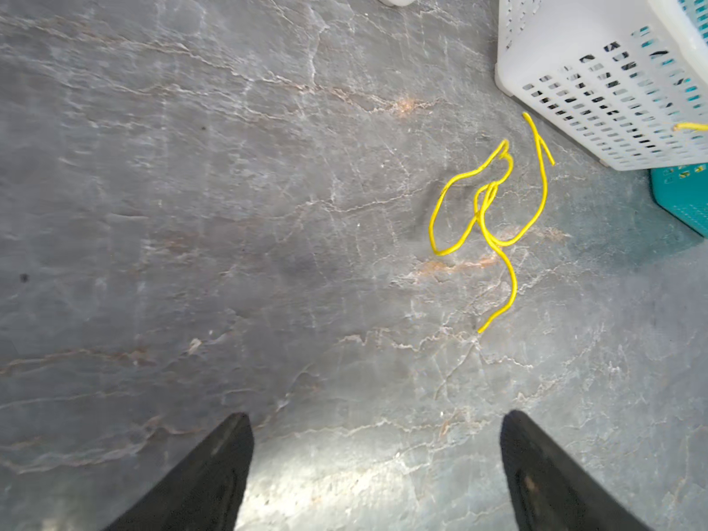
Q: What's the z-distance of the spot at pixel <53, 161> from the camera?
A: I'd estimate 11.5 cm.
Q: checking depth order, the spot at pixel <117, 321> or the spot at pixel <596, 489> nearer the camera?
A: The spot at pixel <596, 489>, by the look of it.
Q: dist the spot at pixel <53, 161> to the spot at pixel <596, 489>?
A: They're about 19.0 cm apart.
